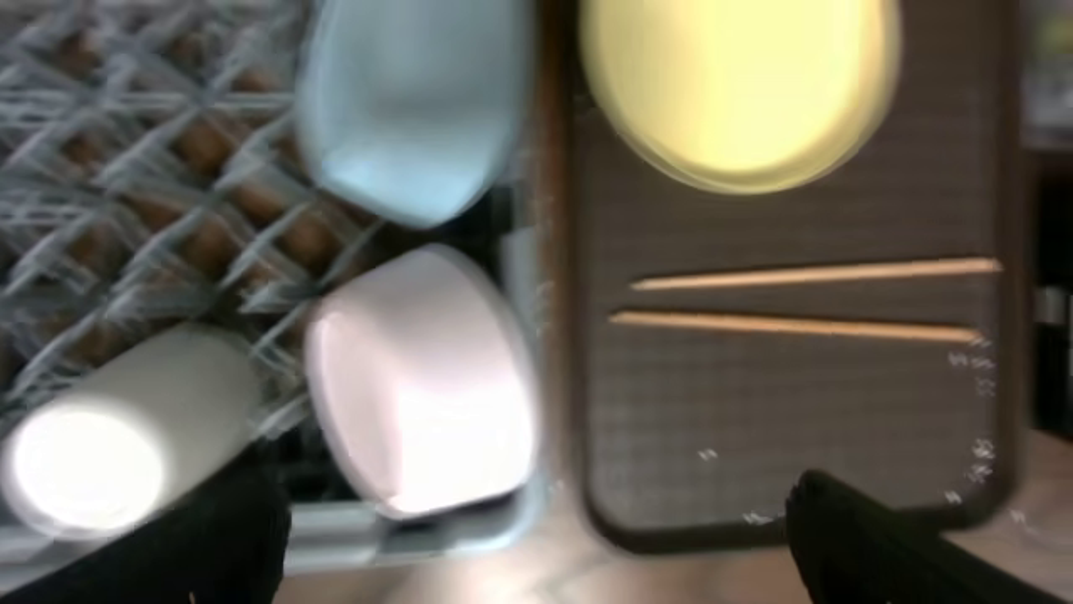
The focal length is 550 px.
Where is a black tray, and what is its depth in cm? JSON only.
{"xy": [713, 411], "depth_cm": 33.8}
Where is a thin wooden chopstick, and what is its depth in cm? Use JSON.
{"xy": [948, 267], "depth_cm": 35.3}
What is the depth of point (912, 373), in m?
0.353
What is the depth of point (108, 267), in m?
0.282
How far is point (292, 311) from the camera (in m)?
0.299
